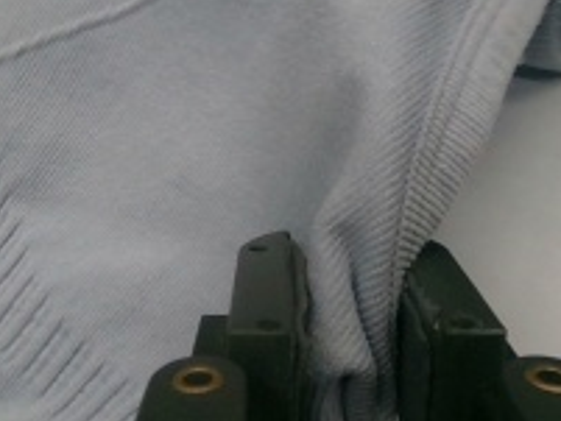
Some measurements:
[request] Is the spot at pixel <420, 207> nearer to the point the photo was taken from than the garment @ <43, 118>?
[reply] Yep.
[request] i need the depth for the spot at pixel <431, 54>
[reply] ~9.6cm.
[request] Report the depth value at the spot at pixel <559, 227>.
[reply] ~15.8cm.
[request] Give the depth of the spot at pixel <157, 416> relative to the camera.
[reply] ~6.2cm.
